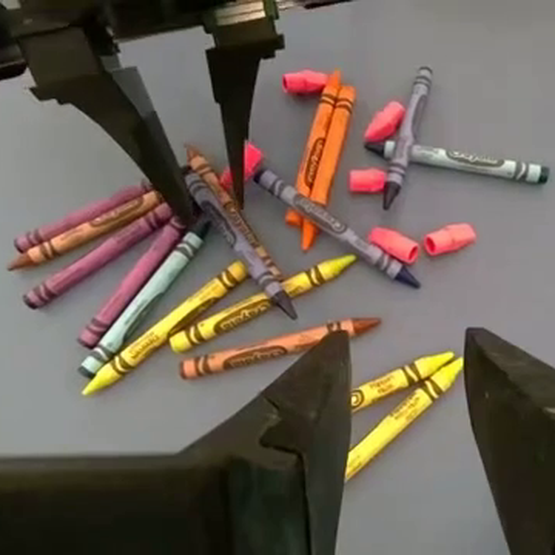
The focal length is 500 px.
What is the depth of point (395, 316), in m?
0.232
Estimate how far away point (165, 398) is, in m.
0.224
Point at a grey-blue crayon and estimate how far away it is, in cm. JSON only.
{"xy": [423, 82], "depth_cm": 26.1}
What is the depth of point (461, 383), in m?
0.222
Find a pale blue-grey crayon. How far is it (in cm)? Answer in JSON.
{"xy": [137, 309], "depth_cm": 23.1}
